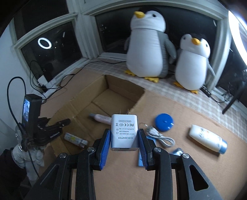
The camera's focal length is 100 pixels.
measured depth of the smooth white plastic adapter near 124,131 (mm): 114
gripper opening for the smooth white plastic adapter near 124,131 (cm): 3.2
